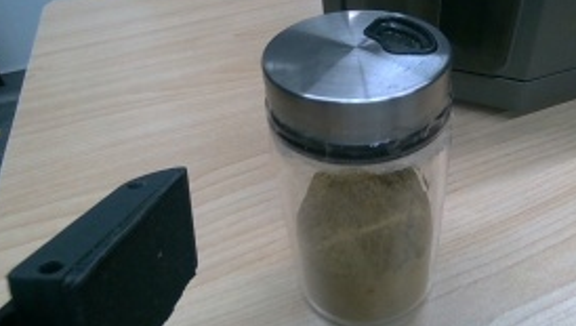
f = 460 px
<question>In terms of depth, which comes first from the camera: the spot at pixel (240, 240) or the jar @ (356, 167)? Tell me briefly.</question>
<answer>The jar @ (356, 167) sits closer.</answer>
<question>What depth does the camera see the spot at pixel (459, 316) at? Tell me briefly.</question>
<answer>Somewhere near 14.9 centimetres.</answer>
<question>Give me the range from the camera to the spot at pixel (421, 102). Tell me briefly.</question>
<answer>The spot at pixel (421, 102) sits about 10.0 centimetres away.</answer>
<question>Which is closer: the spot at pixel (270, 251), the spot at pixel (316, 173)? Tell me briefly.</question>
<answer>That would be the spot at pixel (316, 173).</answer>
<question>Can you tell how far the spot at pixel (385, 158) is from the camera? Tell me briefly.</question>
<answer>10.5 centimetres or so.</answer>
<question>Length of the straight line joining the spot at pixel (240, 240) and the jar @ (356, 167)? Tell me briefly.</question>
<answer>Best guess: 9.7 centimetres.</answer>
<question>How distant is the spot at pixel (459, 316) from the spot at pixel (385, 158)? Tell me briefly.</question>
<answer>~7.8 centimetres</answer>
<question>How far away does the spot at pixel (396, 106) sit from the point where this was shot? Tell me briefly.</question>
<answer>9.8 centimetres from the camera.</answer>
